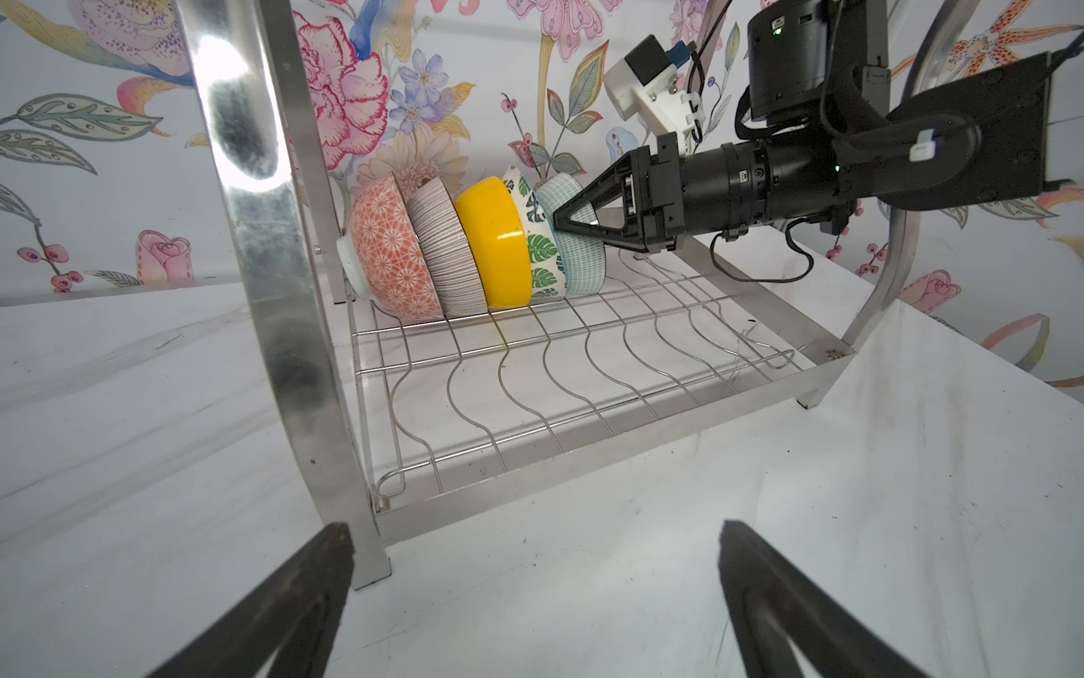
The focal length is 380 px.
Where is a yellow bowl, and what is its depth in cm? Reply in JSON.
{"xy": [487, 213], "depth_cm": 29.2}
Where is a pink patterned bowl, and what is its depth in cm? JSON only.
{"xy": [381, 231], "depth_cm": 26.0}
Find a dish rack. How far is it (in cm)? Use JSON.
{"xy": [502, 401], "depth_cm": 31.2}
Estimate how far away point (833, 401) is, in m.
0.356
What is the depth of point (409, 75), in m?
0.396
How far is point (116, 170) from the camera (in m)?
0.350
